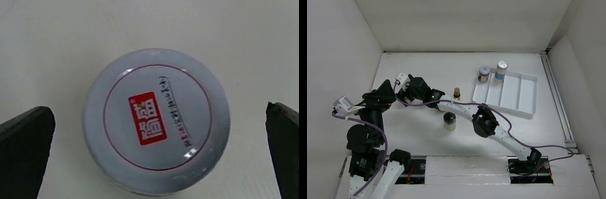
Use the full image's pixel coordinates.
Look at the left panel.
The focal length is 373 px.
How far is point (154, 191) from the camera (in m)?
0.142
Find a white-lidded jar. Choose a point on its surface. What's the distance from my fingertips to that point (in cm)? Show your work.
Where the fingertips would meet: pixel (158, 112), depth ≈ 14.9 cm
White-lidded jar: pixel (156, 121), depth ≈ 14.8 cm
Ahead = object depth − fingertip depth = 14.8 − 14.9 = -0.1 cm
Right of the fingertips ≈ -0.1 cm
Down from the fingertips ≈ 0.3 cm
Total distance = √(ahead² + right² + down²) = √((-0.1)² + (-0.1)² + 0.3²) = 0.3 cm
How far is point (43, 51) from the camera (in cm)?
25.6
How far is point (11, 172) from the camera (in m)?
0.111
